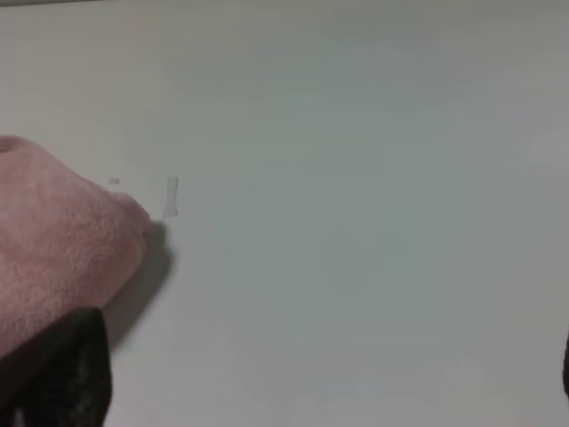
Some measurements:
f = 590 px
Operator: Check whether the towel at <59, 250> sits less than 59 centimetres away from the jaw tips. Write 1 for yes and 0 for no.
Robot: 1
